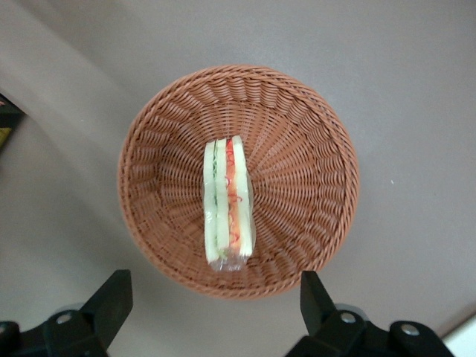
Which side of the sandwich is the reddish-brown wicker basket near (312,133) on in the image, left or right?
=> right
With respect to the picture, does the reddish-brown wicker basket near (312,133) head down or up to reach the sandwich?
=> down
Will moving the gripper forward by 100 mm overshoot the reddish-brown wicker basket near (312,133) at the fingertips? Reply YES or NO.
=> NO
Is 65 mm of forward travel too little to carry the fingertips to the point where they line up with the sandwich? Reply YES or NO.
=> YES
